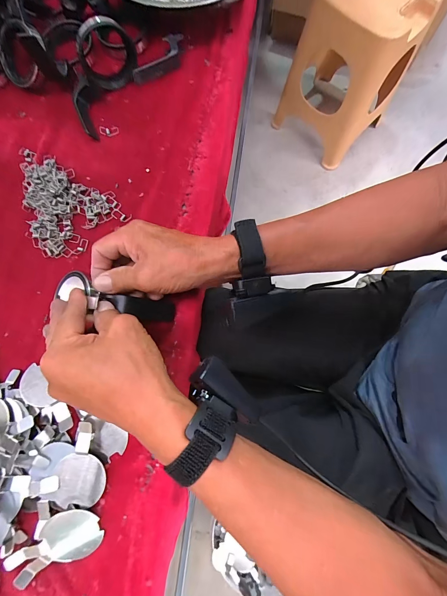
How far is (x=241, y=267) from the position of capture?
0.912 feet

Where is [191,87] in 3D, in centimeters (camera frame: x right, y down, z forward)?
(-4.5, -29.5, 39.7)

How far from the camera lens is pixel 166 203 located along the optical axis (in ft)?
1.193

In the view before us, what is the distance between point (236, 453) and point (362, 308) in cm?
30.4

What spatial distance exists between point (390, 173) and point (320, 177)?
32.3cm

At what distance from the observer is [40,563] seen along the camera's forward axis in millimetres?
278

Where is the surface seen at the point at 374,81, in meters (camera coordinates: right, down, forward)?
(0.447, -0.638, 0.835)

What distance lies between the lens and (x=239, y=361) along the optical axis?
0.394 m

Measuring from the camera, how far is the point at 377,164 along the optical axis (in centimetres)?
112.7

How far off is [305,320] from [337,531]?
23.8 centimetres

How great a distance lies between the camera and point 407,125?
1.115m

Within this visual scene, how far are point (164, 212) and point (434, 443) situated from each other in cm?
37.5

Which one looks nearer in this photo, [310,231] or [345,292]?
[310,231]

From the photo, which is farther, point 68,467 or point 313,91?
point 313,91

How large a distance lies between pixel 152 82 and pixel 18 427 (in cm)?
46.2

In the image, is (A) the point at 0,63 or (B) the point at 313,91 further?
(B) the point at 313,91

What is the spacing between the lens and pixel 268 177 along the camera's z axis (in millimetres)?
1072

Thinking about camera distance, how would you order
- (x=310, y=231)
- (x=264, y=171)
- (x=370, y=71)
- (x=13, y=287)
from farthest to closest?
(x=264, y=171) > (x=370, y=71) > (x=13, y=287) > (x=310, y=231)

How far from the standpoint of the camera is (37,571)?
277 millimetres

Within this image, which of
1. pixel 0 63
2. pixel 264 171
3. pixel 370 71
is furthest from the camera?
pixel 264 171

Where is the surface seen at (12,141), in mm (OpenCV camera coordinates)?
(-286, -211, 382)

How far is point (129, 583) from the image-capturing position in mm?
274

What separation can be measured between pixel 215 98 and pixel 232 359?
0.361 meters
